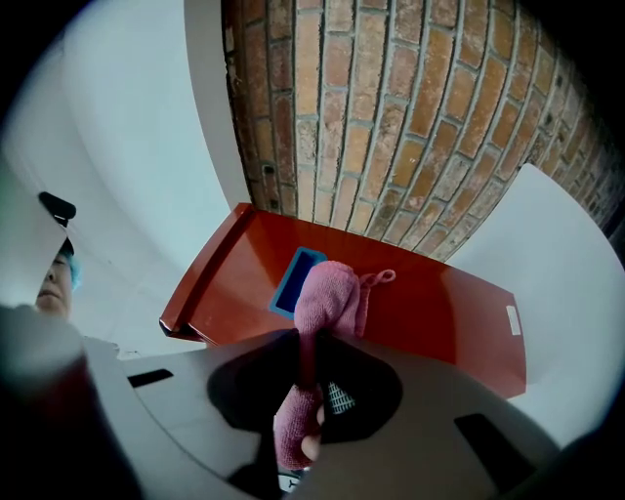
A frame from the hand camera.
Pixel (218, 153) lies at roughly 260 mm from the camera.
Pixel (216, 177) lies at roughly 287 mm from the camera.
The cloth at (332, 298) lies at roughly 104 mm from the camera.
